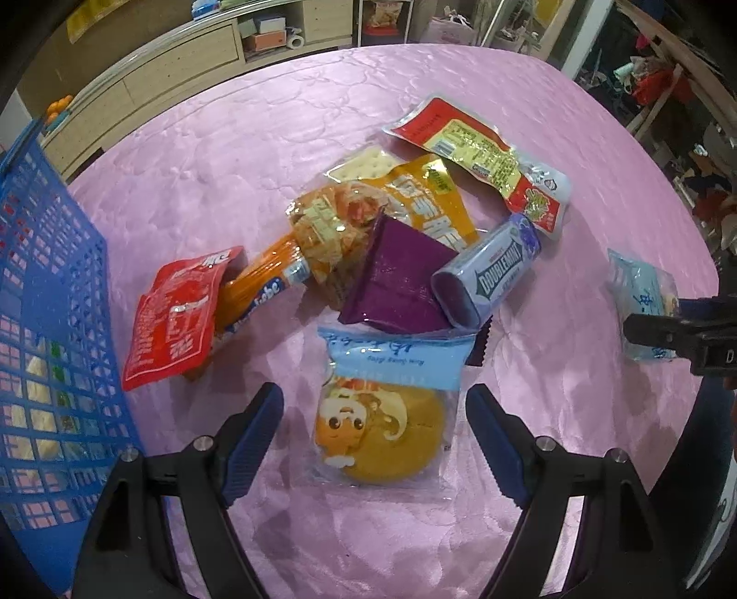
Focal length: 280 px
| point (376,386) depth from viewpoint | 9.2 cm |
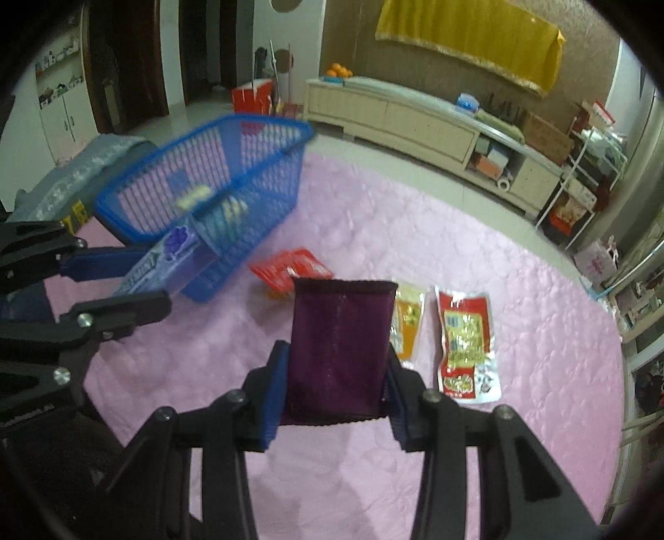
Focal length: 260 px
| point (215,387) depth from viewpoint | 21.5 cm |
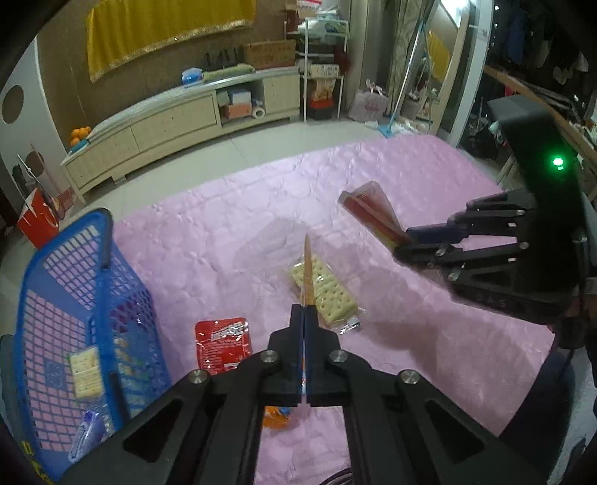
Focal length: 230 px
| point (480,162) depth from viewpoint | 136.7 cm |
